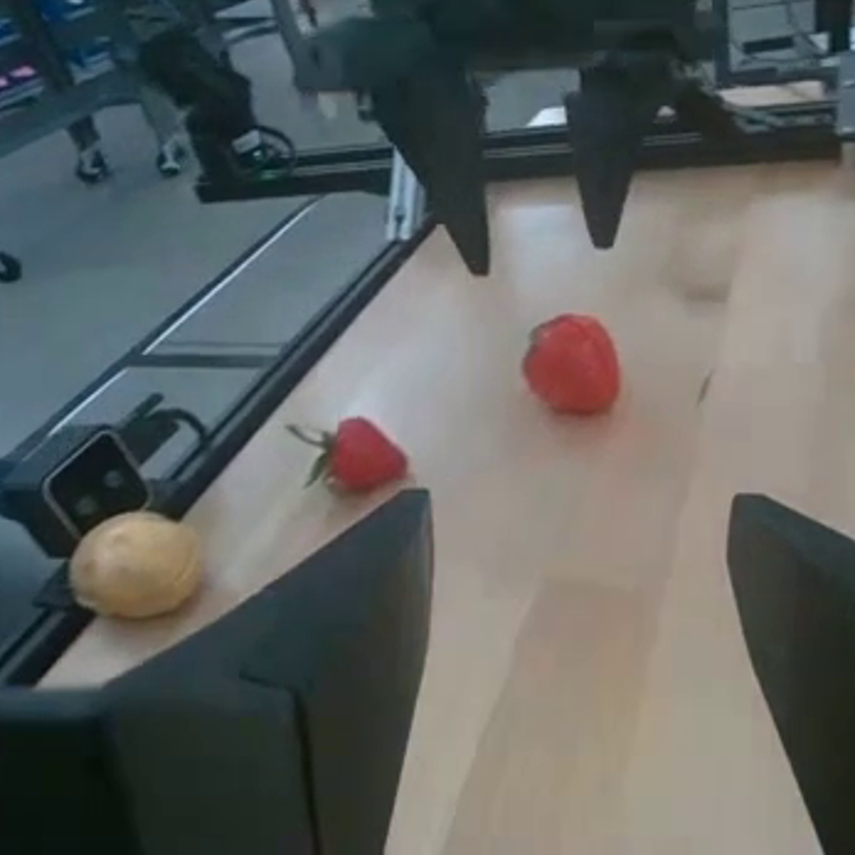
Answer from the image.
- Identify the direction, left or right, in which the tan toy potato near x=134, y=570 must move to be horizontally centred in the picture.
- Right.
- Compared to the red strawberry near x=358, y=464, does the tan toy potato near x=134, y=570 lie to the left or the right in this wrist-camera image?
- Left.
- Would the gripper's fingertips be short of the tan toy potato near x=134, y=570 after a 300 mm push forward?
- No.
